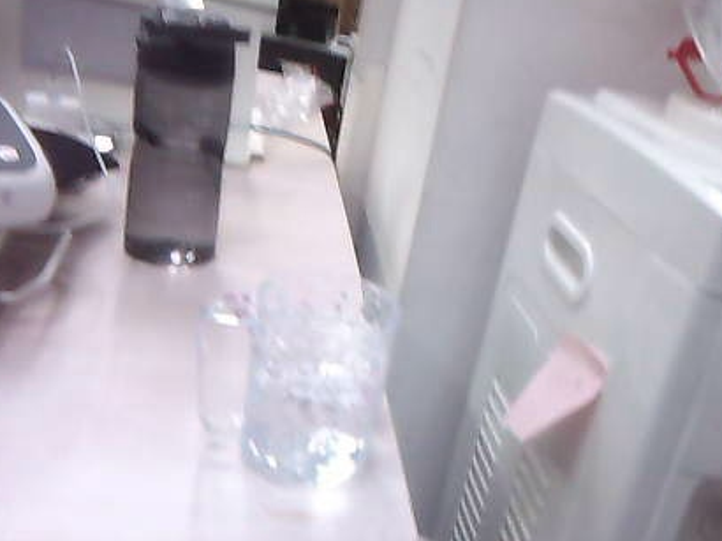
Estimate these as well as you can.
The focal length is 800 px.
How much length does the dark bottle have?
7.8 in.

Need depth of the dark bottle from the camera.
23.0 in.

